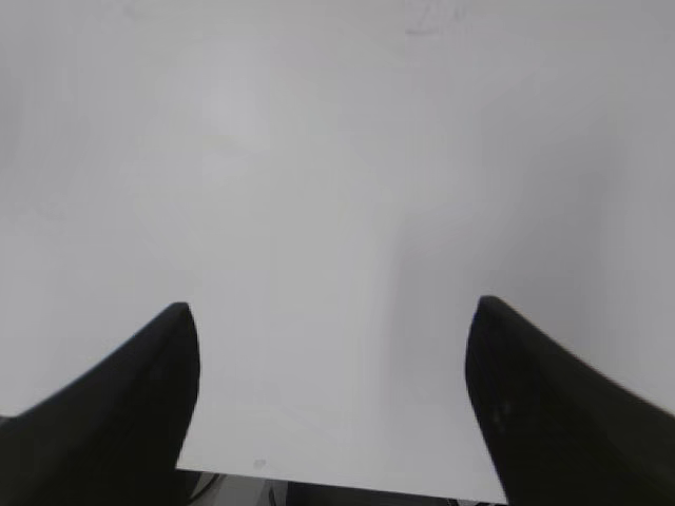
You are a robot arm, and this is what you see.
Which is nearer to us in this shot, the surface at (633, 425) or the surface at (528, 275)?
Of the surface at (633, 425) and the surface at (528, 275), nearest the camera position is the surface at (633, 425).

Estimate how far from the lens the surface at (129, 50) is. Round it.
The surface at (129, 50) is at a depth of 31 cm.

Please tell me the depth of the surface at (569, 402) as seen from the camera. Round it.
The surface at (569, 402) has a depth from the camera of 8 cm.

